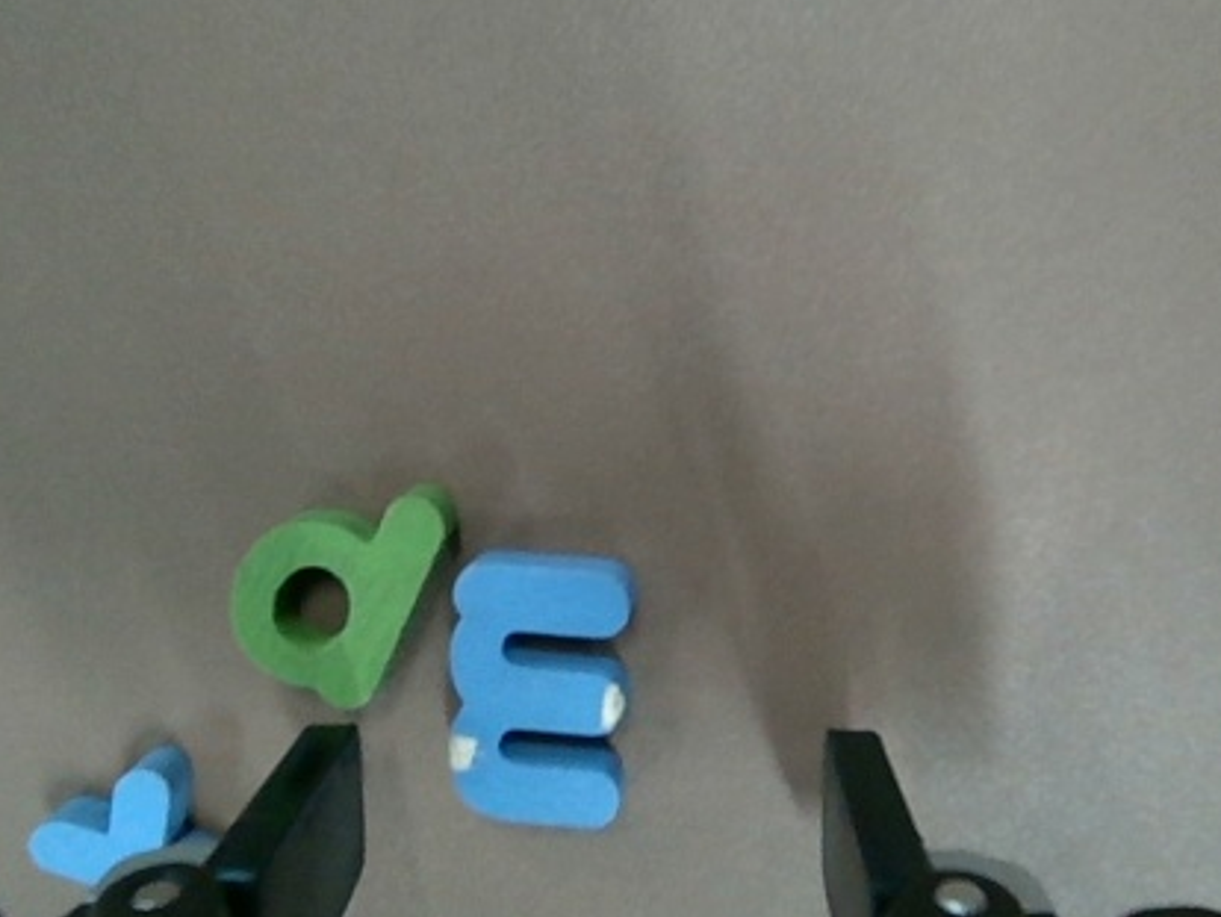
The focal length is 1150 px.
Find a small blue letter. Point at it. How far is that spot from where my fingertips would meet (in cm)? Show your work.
Where the fingertips would meet: pixel (589, 822), depth ≈ 16.4 cm
Small blue letter: pixel (113, 812), depth ≈ 16.3 cm
Ahead = object depth - fingertip depth = 16.3 - 16.4 = -0.1 cm
Right of the fingertips ≈ -6.8 cm
Down from the fingertips ≈ -0.1 cm
Distance = √(ahead² + right² + down²) = √((-0.1)² + (-6.8)² + (-0.1)²) = 6.8 cm
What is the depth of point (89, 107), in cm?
16.0
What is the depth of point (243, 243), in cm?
16.1
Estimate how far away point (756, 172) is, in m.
0.155
